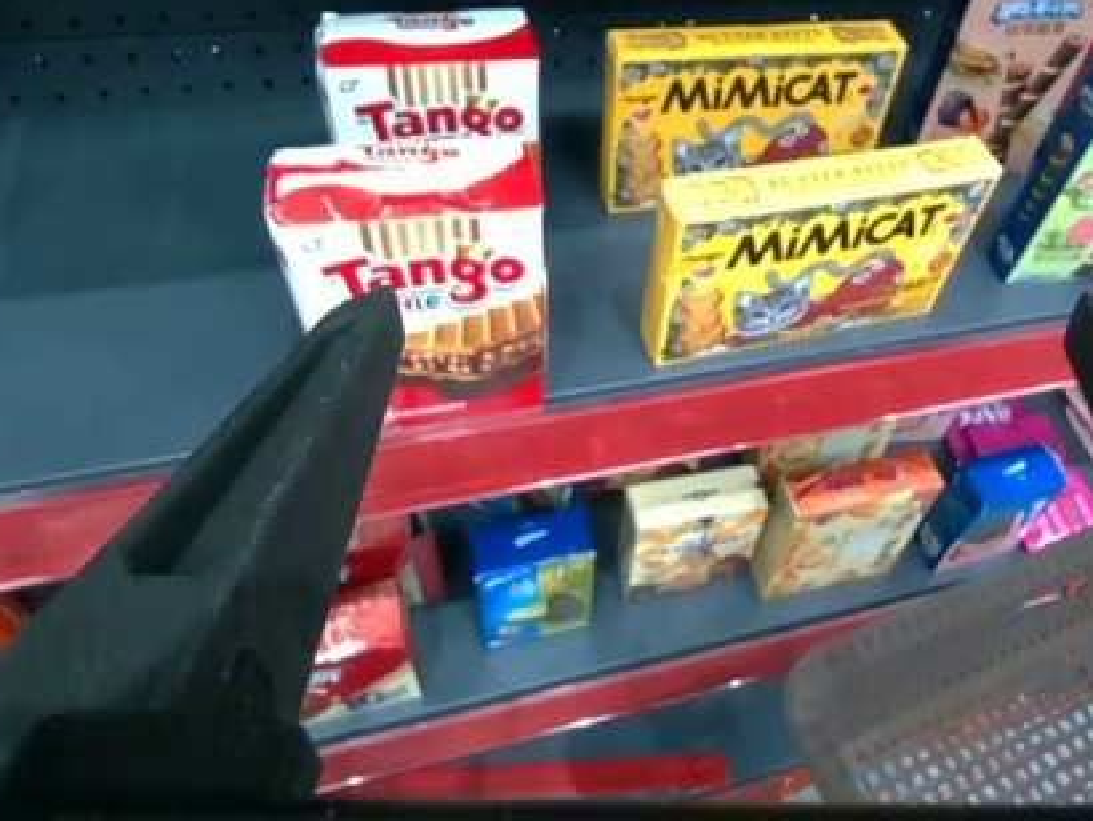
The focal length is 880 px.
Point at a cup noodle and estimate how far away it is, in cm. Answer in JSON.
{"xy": [425, 75], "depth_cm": 40.7}
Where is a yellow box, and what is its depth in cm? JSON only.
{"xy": [739, 97], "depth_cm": 51.4}
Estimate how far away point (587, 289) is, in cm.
51.0
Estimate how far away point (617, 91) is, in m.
0.488
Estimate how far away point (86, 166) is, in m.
0.538
